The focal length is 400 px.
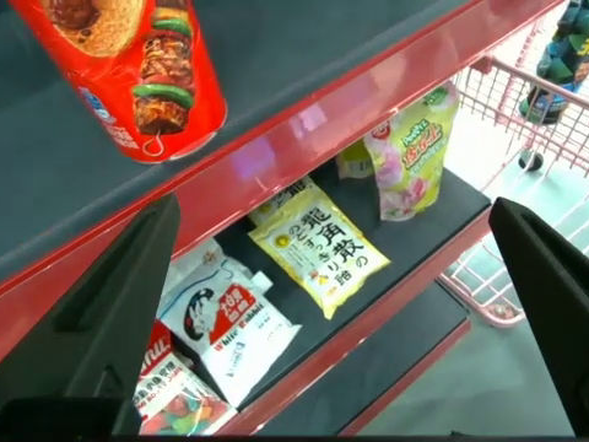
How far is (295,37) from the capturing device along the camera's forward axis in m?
0.264

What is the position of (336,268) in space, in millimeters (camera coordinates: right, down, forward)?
(64, 72, 607)

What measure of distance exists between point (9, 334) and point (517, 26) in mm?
378

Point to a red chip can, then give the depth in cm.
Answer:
(142, 68), 17.9 cm

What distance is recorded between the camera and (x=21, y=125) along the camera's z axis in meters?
0.267

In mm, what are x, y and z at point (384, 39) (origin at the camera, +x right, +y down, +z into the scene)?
(56, -111, 250)

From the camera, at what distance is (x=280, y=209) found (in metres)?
0.682

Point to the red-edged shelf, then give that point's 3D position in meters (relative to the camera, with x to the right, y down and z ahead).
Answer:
(284,147), at (-0.006, -0.042, 0.238)

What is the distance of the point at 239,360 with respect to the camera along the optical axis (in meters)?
0.552

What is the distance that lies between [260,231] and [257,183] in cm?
42.9

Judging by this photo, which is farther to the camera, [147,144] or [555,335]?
[147,144]

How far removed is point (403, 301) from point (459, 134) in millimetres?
911

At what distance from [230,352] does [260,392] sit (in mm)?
67

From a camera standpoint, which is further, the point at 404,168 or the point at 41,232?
the point at 404,168

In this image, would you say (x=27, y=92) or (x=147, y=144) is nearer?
(x=147, y=144)

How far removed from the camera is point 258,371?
551 mm

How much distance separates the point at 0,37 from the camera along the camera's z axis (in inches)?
13.77

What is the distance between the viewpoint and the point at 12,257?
0.200 m

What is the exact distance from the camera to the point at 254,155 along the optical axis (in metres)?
0.232
